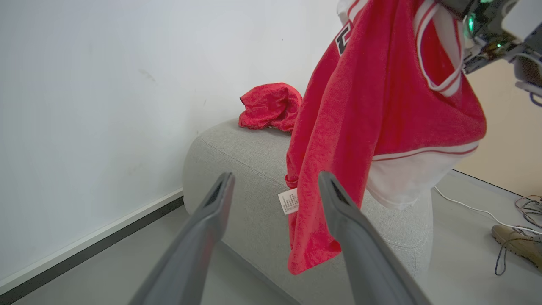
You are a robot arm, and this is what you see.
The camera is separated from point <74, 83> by 361 millimetres.
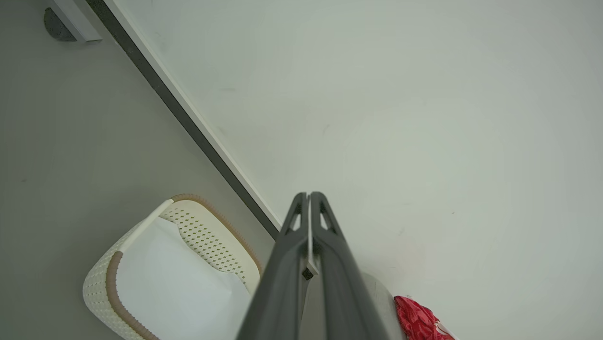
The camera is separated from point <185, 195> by 425 millimetres.
